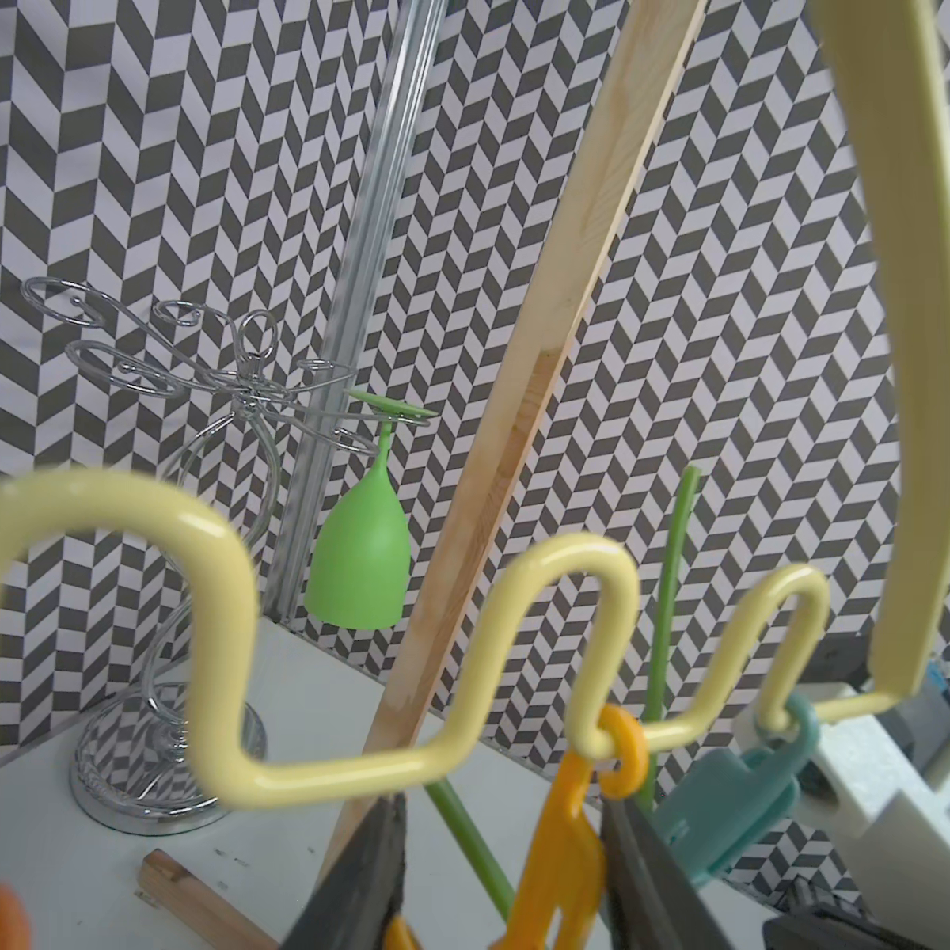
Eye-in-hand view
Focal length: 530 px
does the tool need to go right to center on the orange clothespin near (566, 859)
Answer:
yes
